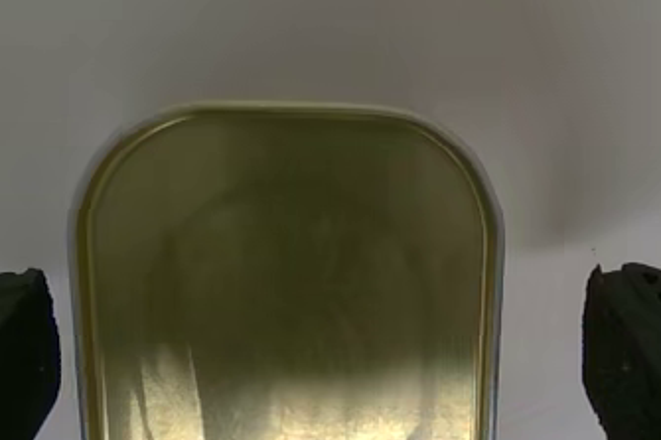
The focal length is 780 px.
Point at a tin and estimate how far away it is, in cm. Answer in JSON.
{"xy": [287, 340], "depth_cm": 10.4}
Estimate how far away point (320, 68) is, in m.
0.14
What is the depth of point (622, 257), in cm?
15.3
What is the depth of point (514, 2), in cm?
14.3
